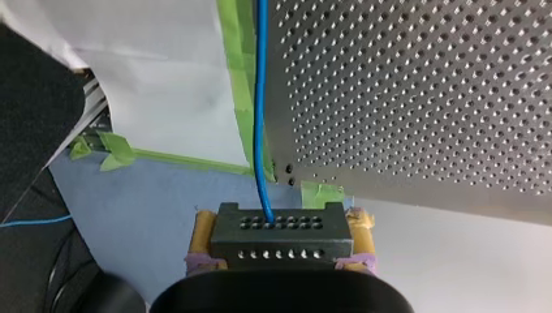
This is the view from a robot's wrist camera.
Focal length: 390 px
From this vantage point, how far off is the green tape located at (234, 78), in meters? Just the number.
0.516
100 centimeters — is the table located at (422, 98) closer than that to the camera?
Yes.
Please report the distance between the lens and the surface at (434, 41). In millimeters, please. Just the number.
400
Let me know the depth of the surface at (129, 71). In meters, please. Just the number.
0.581
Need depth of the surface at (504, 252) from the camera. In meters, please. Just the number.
0.638
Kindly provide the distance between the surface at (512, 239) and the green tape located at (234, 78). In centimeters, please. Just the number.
48.5
